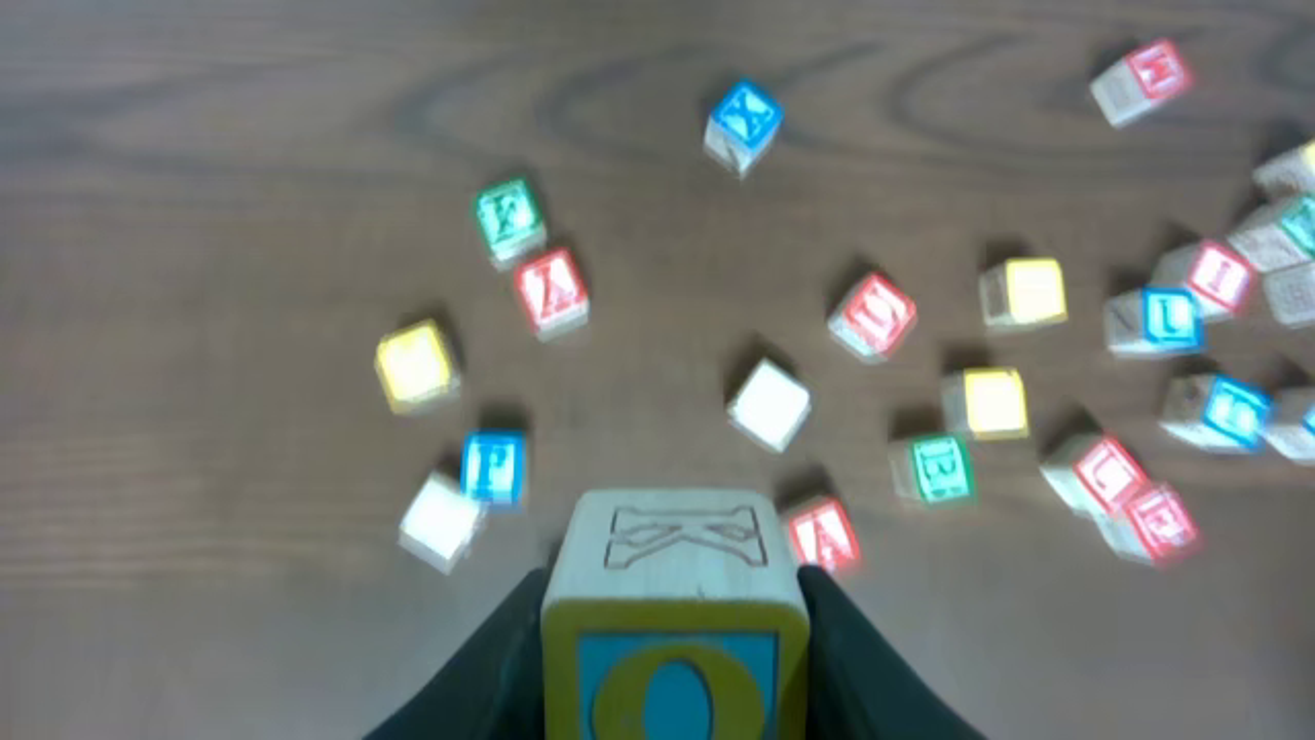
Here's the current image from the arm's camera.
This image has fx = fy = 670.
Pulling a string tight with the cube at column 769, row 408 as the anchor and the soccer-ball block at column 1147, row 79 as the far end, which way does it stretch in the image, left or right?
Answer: Right
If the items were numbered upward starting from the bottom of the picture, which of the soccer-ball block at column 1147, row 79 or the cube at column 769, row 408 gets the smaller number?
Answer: The cube
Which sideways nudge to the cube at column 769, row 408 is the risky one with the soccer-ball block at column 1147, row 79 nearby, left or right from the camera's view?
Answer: Right
